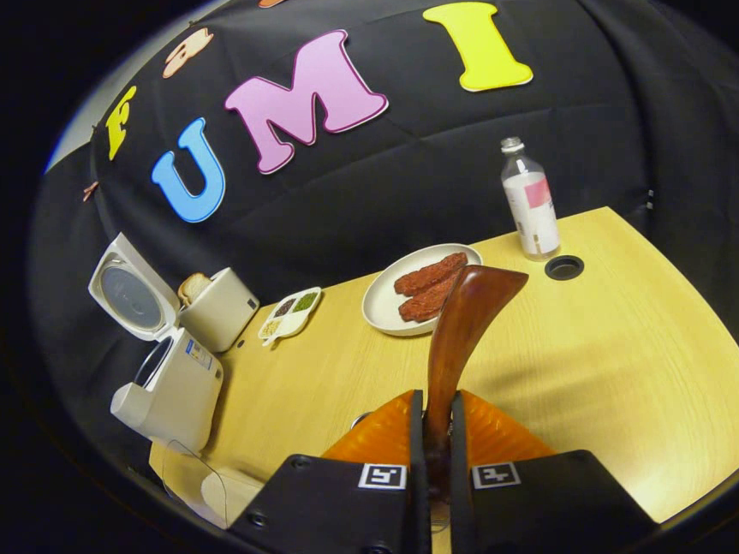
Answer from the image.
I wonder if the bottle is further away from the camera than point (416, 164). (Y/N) N
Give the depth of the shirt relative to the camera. Not in this picture
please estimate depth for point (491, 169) 0.504 m
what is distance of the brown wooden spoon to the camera 0.104 m
